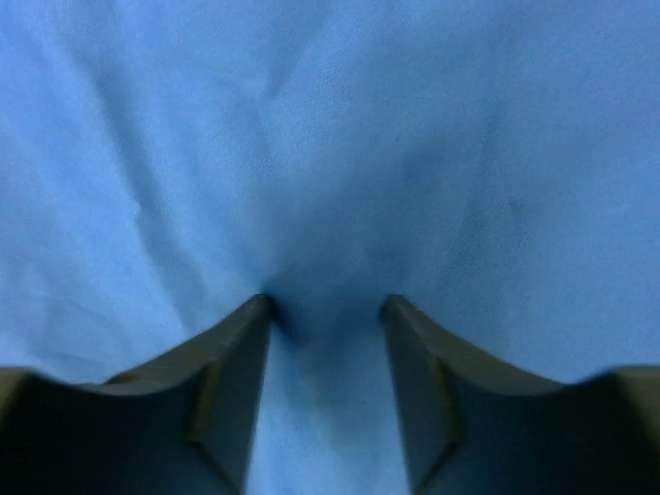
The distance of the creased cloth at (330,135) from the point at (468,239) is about 6.0 centimeters.
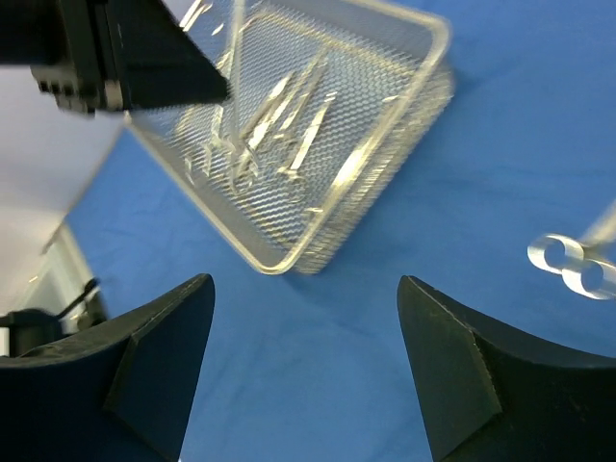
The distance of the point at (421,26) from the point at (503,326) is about 28.7 centimeters.
